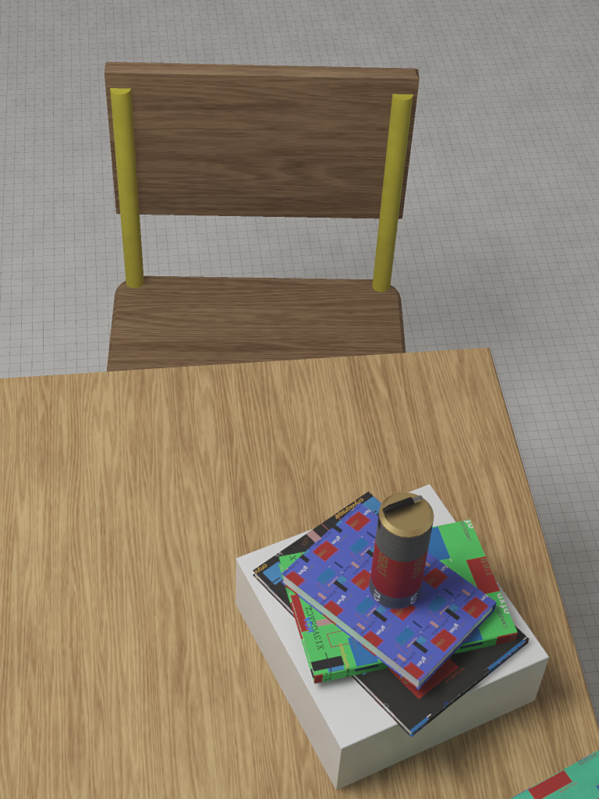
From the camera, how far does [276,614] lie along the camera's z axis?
4.736 feet

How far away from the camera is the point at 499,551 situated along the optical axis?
1620 millimetres

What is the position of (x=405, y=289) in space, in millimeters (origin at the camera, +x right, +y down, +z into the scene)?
(214, -222, 2786)

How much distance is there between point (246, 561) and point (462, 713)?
10.94 inches

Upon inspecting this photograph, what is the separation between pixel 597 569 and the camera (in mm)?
2350

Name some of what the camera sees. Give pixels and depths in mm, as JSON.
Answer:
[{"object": "book", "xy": [375, 625], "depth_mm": 1390}, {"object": "plug", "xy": [402, 504], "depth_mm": 1314}]

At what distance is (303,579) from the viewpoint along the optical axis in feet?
4.670

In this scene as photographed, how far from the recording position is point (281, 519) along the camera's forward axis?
163.9cm

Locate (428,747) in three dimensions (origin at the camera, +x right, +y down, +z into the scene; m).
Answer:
(0.136, 0.365, 1.446)

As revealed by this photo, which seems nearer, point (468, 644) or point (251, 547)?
point (468, 644)

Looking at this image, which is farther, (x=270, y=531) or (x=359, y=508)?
(x=270, y=531)

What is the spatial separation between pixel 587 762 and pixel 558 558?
1159 mm

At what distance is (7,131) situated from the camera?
3.075 metres

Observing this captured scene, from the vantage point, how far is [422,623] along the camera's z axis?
1393mm

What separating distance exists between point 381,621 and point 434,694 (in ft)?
0.293

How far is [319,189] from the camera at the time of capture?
198.1cm

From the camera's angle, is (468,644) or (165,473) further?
(165,473)

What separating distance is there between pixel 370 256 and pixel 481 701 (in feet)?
5.084
